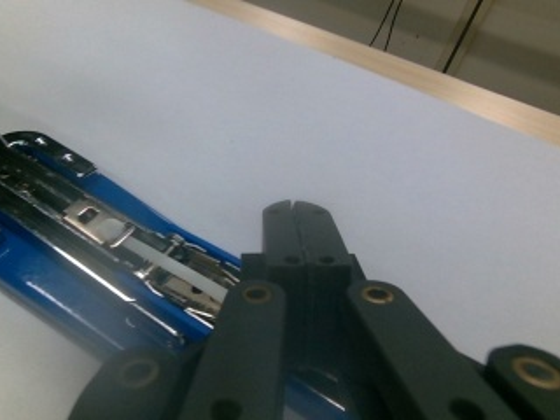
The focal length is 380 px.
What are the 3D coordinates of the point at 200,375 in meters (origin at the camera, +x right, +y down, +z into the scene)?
(-0.011, 0.022, 0.050)

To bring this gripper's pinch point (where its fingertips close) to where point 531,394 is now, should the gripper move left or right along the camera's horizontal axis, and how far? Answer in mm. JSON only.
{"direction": "right", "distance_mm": 29}

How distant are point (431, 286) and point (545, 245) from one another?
72 mm

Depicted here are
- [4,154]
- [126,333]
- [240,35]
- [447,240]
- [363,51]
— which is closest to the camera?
[126,333]

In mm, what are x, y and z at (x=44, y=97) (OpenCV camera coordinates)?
(-134, -64, 208)

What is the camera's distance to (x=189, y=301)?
0.105m

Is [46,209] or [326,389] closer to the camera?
[326,389]

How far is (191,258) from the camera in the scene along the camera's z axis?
114 mm

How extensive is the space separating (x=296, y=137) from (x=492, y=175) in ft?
0.374

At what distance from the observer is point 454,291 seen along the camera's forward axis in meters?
0.162

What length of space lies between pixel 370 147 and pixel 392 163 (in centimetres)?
1.6

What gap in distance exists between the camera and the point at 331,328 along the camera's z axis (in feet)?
0.260

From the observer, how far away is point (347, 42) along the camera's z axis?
1.248ft

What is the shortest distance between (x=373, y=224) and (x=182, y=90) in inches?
5.65

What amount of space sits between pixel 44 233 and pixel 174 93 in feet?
0.444

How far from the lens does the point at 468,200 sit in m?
0.205

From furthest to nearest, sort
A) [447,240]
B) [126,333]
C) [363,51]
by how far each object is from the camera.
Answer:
[363,51], [447,240], [126,333]

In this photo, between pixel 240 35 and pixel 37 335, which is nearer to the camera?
pixel 37 335

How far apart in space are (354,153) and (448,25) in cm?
122.9

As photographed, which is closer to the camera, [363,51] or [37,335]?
[37,335]

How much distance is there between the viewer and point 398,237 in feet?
0.586

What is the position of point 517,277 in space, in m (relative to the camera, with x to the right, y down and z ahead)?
(0.104, 0.030, 0.173)

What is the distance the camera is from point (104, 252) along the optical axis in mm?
114

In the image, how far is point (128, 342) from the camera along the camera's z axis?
114 millimetres

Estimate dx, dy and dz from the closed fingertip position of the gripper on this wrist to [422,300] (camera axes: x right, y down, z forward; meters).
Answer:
(0.055, 0.030, 0.044)

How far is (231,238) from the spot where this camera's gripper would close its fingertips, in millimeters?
54

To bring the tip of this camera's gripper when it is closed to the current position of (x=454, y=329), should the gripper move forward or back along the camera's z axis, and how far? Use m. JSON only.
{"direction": "forward", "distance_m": 0.036}
